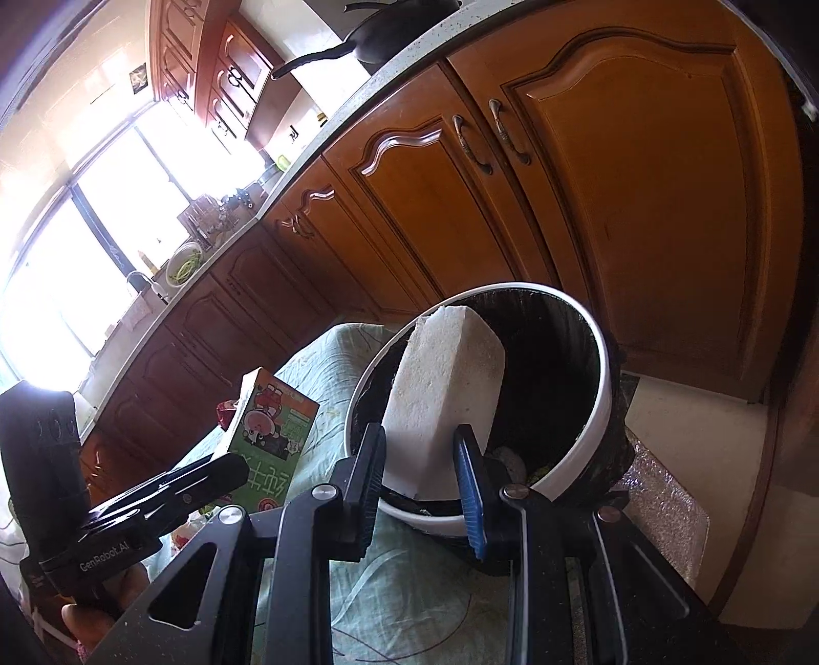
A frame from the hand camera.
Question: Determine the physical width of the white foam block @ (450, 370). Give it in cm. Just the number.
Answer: 4.8

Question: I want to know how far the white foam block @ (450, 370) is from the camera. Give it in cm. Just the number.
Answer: 12.7

